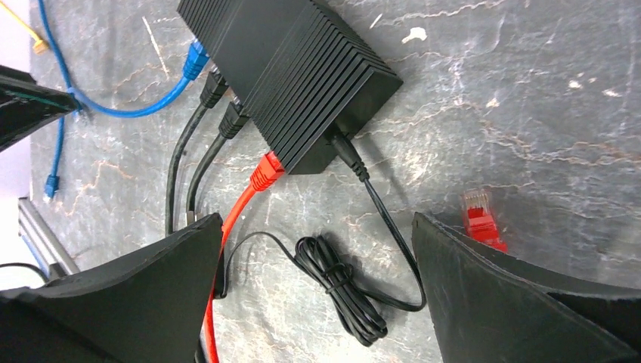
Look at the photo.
**Question:** If objects are stored in an array ordered by image column, with index 0 at the left, which gets the last index: the loose red plug located at column 480, row 215 or the black switch located at column 290, row 71?
**Answer:** The loose red plug.

**Question:** If the loose red plug located at column 480, row 215 were shoved to the right across the picture, would it head toward the middle or the edge?
**Answer:** The edge.

**Question:** If the photo were rotated 90 degrees clockwise, which would be further left: the black switch located at column 290, row 71 or the loose red plug located at column 480, row 215?
**Answer:** The loose red plug.

